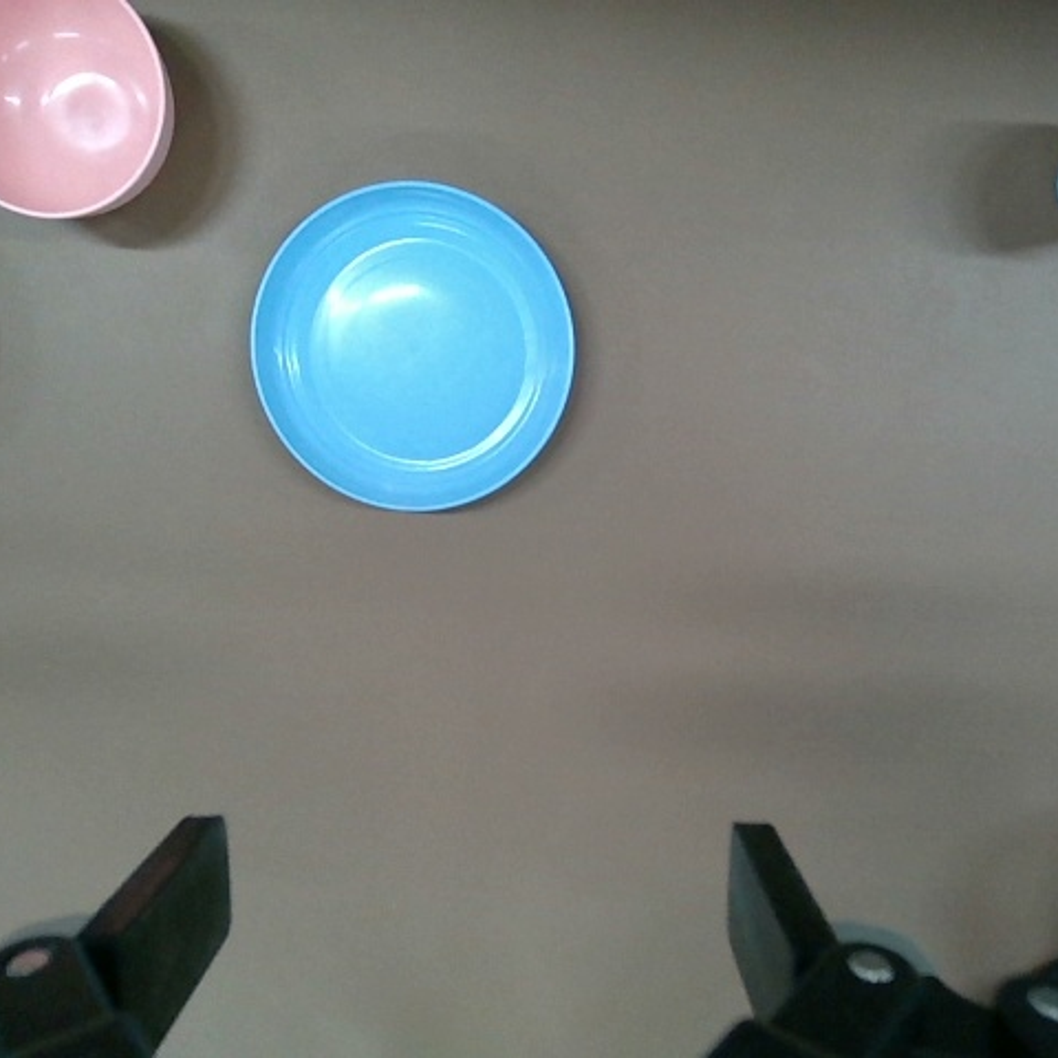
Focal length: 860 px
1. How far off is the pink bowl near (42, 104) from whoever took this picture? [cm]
50.5
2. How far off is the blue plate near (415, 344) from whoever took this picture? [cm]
53.8
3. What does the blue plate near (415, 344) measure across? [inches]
7.9
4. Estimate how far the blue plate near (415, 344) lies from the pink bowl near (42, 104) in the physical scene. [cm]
26.1
